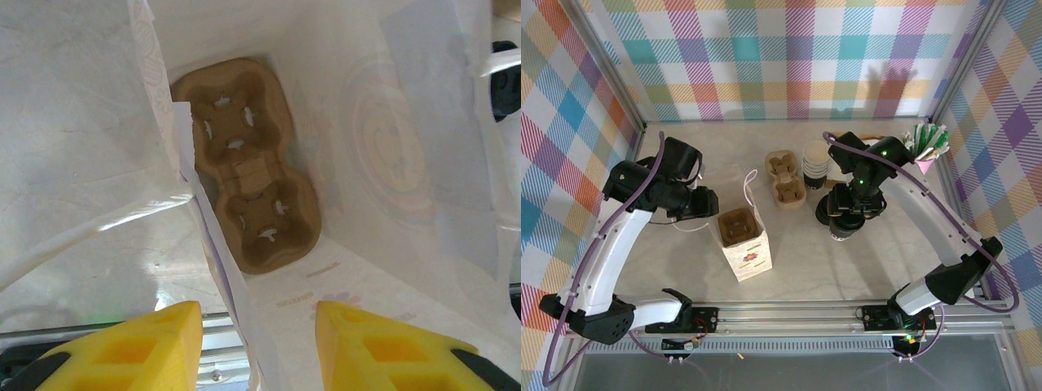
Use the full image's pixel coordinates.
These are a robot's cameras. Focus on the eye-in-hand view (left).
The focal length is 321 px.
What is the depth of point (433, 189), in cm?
17.6
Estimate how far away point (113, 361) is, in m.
0.068
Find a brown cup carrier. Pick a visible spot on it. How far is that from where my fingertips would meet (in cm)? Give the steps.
Where the fingertips would meet: pixel (259, 317), depth ≈ 9.3 cm
Brown cup carrier: pixel (248, 163), depth ≈ 32.4 cm
Ahead = object depth - fingertip depth = 32.4 - 9.3 = 23.1 cm
Right of the fingertips ≈ -0.8 cm
Down from the fingertips ≈ -6.9 cm
Distance = √(ahead² + right² + down²) = √(23.1² + (-0.8)² + (-6.9)²) = 24.1 cm
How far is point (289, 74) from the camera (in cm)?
29.2
